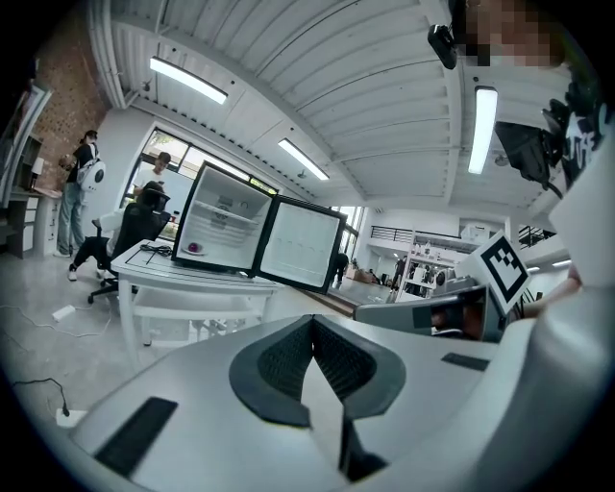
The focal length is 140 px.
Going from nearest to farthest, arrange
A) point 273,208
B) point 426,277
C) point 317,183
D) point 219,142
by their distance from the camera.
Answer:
1. point 273,208
2. point 426,277
3. point 219,142
4. point 317,183

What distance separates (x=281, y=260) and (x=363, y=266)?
430.5 centimetres

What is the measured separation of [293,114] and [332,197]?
104.10 inches

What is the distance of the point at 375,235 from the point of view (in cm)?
432.8

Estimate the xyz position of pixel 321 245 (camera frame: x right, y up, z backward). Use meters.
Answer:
(0.067, -0.001, -0.770)

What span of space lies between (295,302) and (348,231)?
8.880 ft

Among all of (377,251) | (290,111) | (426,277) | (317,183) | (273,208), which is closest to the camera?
(273,208)

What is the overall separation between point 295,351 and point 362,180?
3.57 m

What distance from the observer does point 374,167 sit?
2.48 metres

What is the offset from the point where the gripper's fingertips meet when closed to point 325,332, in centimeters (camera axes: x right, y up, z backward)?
(0.3, -0.5, 2.0)

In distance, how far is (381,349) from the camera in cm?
5.8

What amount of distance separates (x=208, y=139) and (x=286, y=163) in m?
1.89

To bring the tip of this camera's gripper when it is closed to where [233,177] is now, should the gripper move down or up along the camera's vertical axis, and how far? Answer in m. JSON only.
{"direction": "up", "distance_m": 0.384}

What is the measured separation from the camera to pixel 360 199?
3635 millimetres

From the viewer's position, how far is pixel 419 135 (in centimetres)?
139.2

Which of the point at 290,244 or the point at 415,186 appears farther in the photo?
the point at 415,186

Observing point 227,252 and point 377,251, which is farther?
point 377,251

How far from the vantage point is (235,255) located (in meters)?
0.88

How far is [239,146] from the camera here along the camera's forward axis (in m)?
2.82

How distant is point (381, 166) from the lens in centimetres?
237.1

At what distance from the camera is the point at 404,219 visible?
151.81 inches

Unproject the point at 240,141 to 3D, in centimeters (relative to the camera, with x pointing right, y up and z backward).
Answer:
(-150.7, 229.5, -263.2)

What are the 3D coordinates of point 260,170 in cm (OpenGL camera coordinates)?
(-123.3, 192.5, -338.4)

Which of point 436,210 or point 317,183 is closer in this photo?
point 436,210

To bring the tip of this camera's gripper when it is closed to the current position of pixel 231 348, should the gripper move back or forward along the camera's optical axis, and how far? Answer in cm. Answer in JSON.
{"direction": "back", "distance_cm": 5.0}

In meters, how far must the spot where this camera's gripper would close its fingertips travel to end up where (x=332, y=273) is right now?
0.66

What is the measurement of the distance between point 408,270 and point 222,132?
4694 mm
